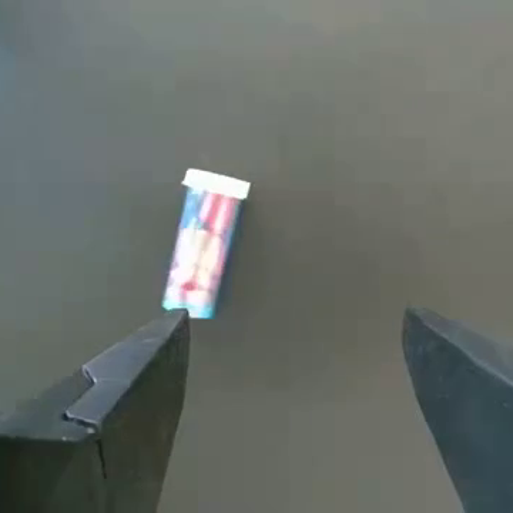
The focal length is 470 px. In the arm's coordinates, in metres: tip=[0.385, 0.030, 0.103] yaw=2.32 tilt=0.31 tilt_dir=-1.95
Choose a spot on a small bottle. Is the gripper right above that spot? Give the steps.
Small bottle: pixel (203, 245)
Going straight down, the gripper lands at: (318, 275)
Gap right in the image ≈ -0.051 m
Gap up in the image ≈ 0.014 m
Image right, in the arm's axes = (cos(yaw), sin(yaw)) = (cos(2.32), sin(2.32)) = (-0.681, 0.732)
Image up, in the arm's axes = (-sin(yaw), cos(yaw)) = (-0.732, -0.681)
Move = gap right × image right + gap up × image up = -0.051 × (-0.681, 0.732) + 0.014 × (-0.732, -0.681) = (0.024, -0.047) m
Target = tip + move = (0.385, 0.030) + (0.024, -0.047) = (0.409, -0.017) m
Distance to move = √(0.024² + (-0.047)²) = 0.053 m
Lined up (within 0.02 m)? 0.053 ≥ 0.02, so no
